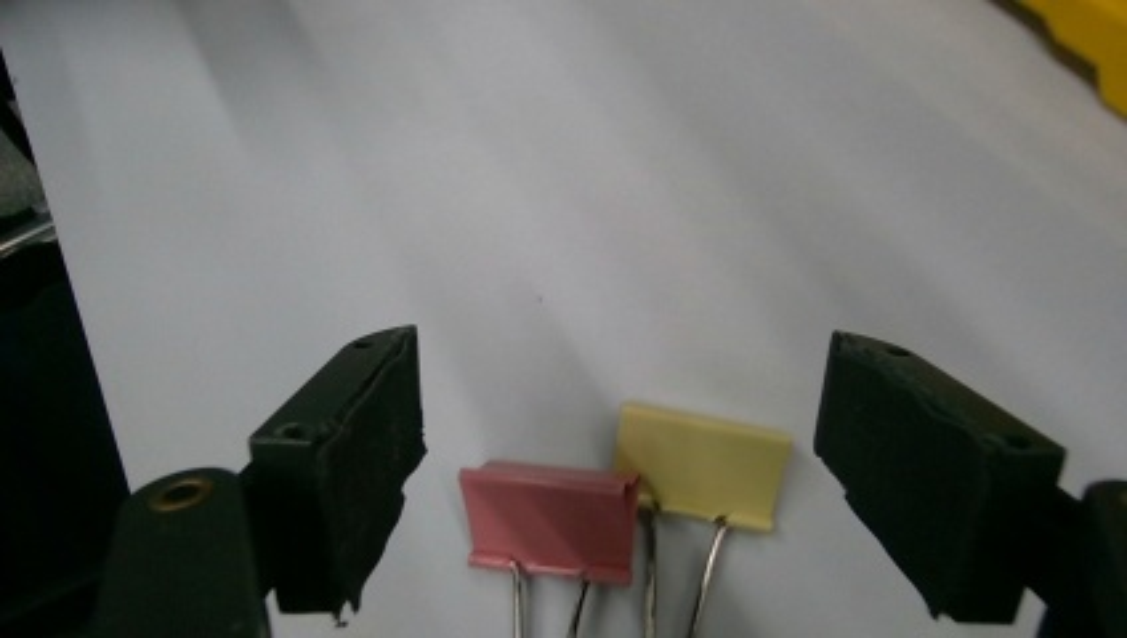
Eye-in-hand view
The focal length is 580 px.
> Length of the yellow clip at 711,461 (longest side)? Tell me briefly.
The longest side of the yellow clip at 711,461 is approximately 41 millimeters.
